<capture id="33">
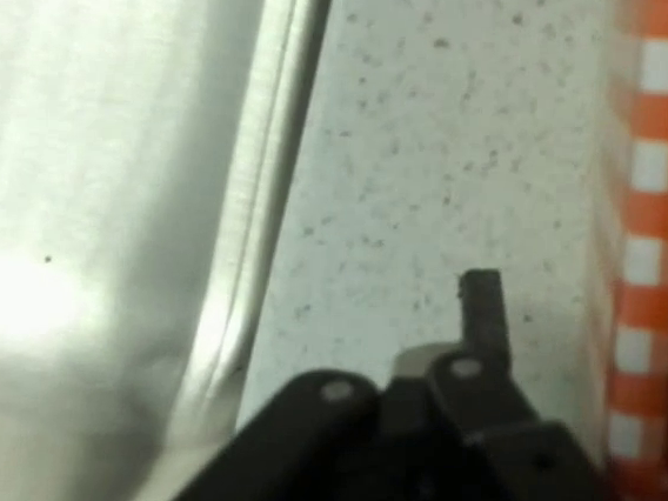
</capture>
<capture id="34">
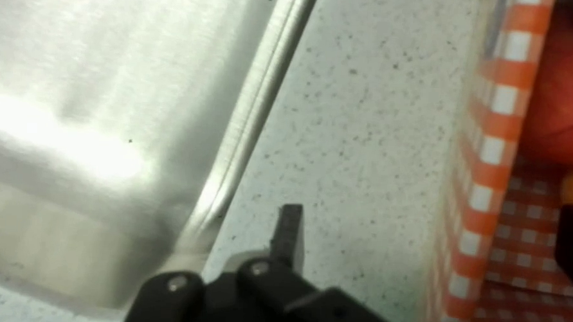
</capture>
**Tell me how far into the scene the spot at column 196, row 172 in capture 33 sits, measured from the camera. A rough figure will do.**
339 millimetres

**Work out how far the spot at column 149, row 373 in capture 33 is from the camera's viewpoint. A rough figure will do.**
354 millimetres

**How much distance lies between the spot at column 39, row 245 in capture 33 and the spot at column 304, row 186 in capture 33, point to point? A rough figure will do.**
199 millimetres

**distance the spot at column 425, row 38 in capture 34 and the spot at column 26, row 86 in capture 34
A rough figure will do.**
303 millimetres

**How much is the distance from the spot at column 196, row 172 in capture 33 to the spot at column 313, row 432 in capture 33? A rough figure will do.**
240 millimetres

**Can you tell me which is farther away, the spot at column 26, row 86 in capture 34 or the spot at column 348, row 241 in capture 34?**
The spot at column 26, row 86 in capture 34

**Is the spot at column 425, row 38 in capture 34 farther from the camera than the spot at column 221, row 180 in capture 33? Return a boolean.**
False

